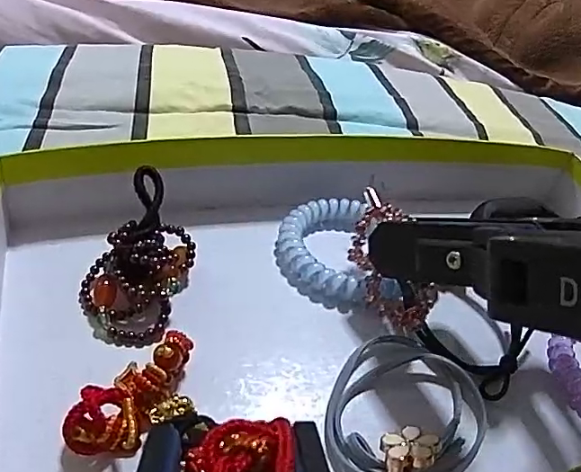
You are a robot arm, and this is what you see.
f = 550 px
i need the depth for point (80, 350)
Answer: approximately 0.162m
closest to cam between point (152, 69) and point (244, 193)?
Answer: point (244, 193)
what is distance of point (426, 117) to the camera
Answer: approximately 0.327m
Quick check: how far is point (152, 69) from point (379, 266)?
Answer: approximately 0.200m
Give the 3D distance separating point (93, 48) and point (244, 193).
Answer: approximately 0.192m
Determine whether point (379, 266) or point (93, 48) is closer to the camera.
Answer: point (379, 266)
